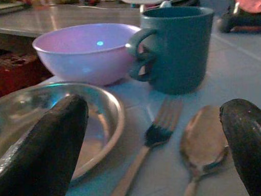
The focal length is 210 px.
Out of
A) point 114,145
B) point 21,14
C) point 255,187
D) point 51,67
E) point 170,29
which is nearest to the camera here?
point 255,187

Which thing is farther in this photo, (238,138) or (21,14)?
(21,14)

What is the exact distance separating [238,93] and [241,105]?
182mm

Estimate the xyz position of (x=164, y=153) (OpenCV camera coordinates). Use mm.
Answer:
(29, 46, 172)

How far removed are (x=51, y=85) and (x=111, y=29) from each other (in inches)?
5.90

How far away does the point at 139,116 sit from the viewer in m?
0.213

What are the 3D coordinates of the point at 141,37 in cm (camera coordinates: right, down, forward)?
(1.1, -6.0, 20.3)

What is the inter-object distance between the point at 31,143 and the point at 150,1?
799 millimetres

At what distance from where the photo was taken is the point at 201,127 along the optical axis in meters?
0.171

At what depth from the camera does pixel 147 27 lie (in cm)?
21.2

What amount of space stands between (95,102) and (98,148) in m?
0.056

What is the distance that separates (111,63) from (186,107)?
9.7 cm

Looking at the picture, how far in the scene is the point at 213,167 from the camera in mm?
151

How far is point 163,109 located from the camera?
8.68 inches

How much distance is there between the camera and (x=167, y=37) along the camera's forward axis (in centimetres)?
20.3

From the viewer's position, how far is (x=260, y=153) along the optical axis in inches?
2.63

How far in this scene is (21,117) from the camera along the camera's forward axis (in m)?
0.215

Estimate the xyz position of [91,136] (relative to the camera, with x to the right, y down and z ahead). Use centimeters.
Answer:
(-3.5, 3.4, 18.8)

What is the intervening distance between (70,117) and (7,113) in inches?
6.43

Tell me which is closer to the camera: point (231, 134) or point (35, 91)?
point (231, 134)

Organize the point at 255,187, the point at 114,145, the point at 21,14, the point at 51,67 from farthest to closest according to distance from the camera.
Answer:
1. the point at 21,14
2. the point at 51,67
3. the point at 114,145
4. the point at 255,187

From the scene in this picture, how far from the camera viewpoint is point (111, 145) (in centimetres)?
15.0

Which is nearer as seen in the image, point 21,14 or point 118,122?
point 118,122
